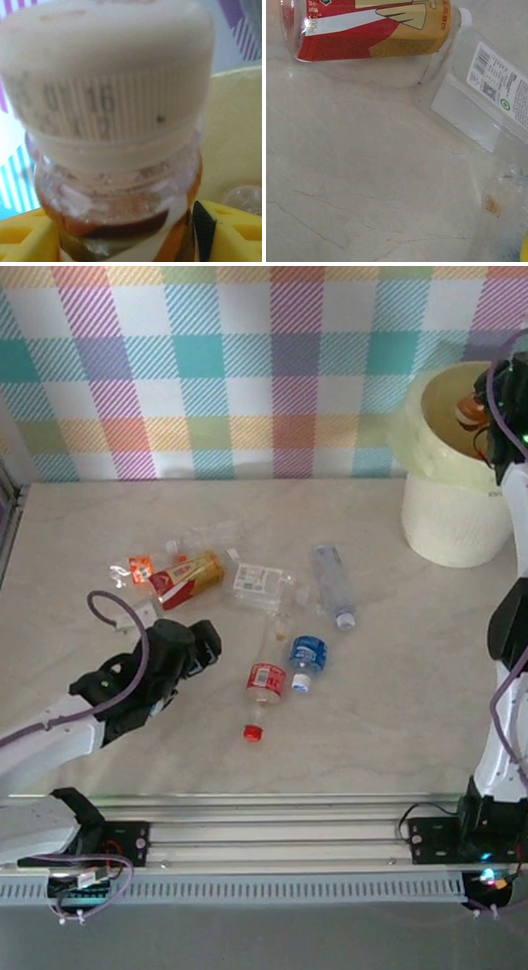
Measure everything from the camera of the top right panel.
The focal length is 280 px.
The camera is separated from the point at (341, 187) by 21.6 cm.
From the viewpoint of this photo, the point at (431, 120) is 28.2 cm away.
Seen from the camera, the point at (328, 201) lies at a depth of 20.8 cm.
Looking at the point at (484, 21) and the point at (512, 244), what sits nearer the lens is the point at (512, 244).
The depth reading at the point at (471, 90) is 24.7 cm.
